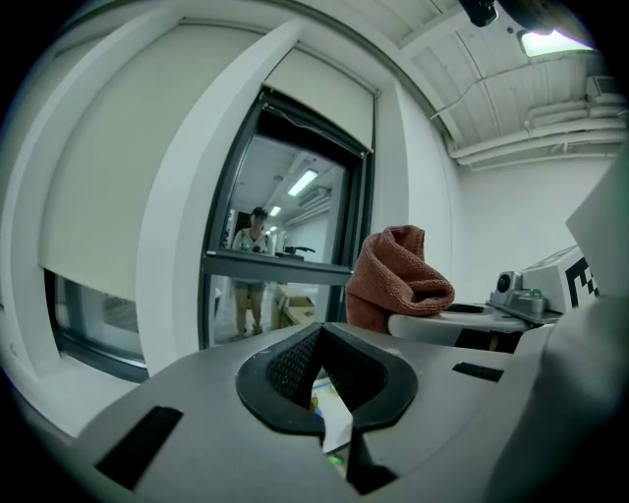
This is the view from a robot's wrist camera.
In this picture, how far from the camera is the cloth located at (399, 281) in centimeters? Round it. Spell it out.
Nine centimetres
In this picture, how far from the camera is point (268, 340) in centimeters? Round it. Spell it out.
Six centimetres
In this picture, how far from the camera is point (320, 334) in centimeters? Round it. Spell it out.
Eight centimetres
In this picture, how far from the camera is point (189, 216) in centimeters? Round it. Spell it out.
Twenty-seven centimetres
